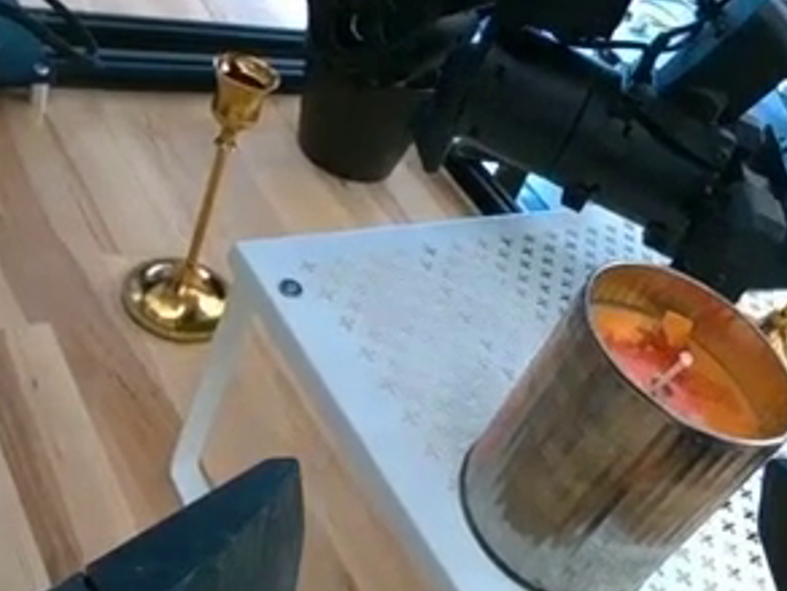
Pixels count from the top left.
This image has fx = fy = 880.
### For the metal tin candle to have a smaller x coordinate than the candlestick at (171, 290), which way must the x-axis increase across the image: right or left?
left

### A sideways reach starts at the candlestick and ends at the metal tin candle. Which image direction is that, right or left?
right

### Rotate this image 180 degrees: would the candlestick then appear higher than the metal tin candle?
no

